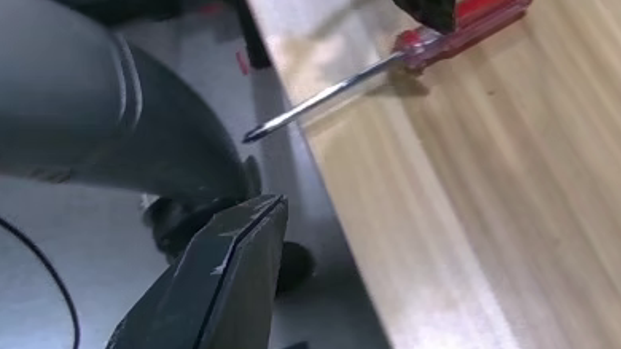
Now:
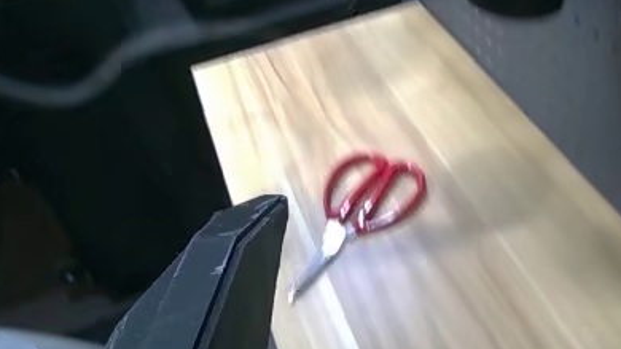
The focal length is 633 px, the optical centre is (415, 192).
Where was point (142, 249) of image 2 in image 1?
out of view
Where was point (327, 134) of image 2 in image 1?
out of view
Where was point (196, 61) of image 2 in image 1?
out of view
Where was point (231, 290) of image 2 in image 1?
on the gripper
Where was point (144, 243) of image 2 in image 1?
out of view
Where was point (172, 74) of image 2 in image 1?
out of view
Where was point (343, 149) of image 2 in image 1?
out of view
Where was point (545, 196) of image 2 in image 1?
out of view
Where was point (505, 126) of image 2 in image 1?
out of view
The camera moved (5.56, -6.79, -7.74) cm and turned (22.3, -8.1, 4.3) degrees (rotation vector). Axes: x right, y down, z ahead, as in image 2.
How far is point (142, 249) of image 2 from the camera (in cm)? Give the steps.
In image 1: out of view, so can't triangulate
Depth: about 114.3 cm
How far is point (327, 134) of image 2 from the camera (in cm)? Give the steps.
In image 1: out of view, so can't triangulate
Depth: about 62.3 cm
